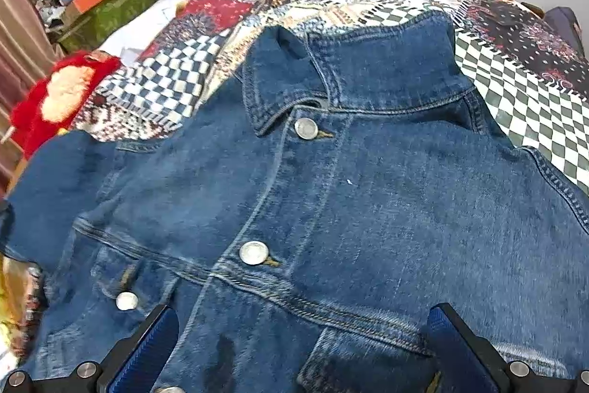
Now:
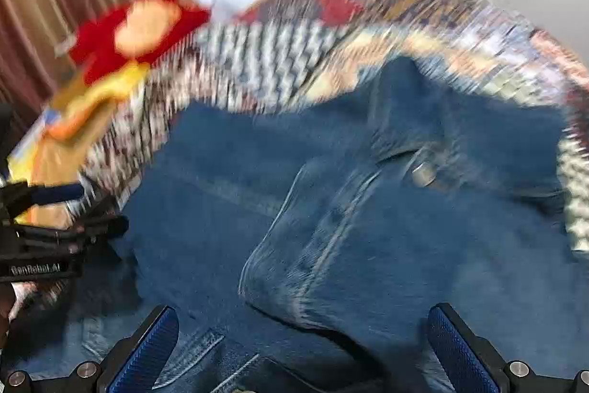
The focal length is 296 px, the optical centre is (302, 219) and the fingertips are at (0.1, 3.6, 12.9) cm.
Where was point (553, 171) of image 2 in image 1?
[449, 74]
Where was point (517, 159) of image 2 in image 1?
[405, 76]
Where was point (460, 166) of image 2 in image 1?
[345, 105]
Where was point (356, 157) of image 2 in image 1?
[241, 140]
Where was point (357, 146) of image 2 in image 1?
[241, 130]
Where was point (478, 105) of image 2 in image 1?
[348, 40]
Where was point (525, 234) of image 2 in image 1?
[442, 149]
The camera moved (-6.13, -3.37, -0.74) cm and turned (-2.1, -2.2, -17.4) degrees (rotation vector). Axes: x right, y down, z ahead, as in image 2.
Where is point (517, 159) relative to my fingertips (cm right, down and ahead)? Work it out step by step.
Same point in image 1: (405, 76)
Lens distortion: large, but it has little effect on this depth
Without the rotation = (405, 76) rotated by (2.1, 2.2, 17.4) degrees = (461, 101)
Shift in y = 101 - 159 = -58 px
Pixels from centre = 101 - 219 = -118 px
Depth = (focal length * move down - pixels from centre * move ahead) / shift = (296 * (-3.37) - (-118) * (-0.74)) / (-58) = (-997.52 - 87.32) / (-58) = -1084.84 / (-58) = 18.7 cm
Right of the camera: about 17.3 cm
Down from the camera: about -4.8 cm
From the fingertips = (right, down, depth) - fingertips = (17.3, -4.8, 18.7) - (0.1, 3.6, 12.9) = (17.2, -8.4, 5.8) cm
Between the fingers? no
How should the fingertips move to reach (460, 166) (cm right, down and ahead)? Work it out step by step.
Same point in image 1: (345, 105)
Lens distortion: too large to triangulate
Depth: about 20.7 cm
Right of the camera: about 12.5 cm
Down from the camera: about -4.2 cm
From the fingertips = (right, down, depth) - fingertips = (12.5, -4.2, 20.7) - (0.1, 3.6, 12.9) = (12.4, -7.8, 7.8) cm
Between the fingers? no
